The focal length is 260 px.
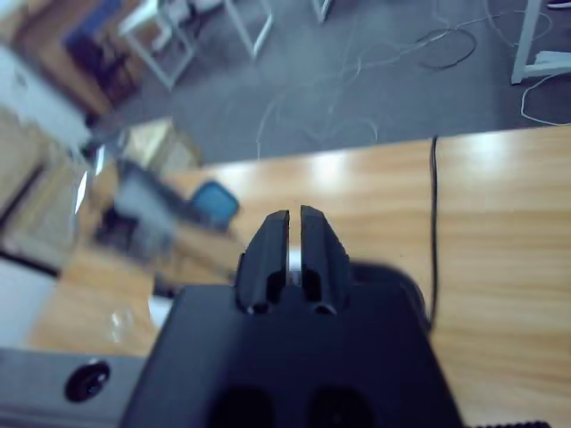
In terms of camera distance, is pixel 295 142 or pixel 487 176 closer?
pixel 487 176

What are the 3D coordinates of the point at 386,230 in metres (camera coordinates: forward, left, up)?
(0.437, -0.155, -0.007)

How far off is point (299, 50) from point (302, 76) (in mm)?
454

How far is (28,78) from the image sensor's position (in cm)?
329.6

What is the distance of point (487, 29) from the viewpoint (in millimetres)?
1642

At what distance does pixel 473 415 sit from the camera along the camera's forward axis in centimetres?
28.7

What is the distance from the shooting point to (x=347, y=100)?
1.844 m

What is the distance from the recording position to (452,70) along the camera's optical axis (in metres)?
1.590

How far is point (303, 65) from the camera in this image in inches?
91.21

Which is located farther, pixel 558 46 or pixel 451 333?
pixel 558 46

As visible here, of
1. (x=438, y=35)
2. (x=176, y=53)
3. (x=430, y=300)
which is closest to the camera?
(x=430, y=300)

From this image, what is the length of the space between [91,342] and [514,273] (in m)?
0.805

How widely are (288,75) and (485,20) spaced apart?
1.461m

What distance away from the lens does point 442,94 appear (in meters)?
1.530

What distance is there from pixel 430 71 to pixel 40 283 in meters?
2.202

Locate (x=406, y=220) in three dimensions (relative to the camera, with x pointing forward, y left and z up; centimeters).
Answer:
(43.1, -18.5, 0.9)

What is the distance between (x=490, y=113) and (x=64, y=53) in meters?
4.829

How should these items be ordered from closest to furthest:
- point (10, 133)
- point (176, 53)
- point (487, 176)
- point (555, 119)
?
1. point (487, 176)
2. point (10, 133)
3. point (555, 119)
4. point (176, 53)

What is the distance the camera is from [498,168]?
41.2 cm

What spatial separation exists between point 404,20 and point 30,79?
14.771ft

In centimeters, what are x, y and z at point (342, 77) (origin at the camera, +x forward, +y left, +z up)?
(200.5, -37.5, 113.0)

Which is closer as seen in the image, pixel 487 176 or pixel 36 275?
pixel 487 176

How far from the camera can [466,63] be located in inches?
62.01
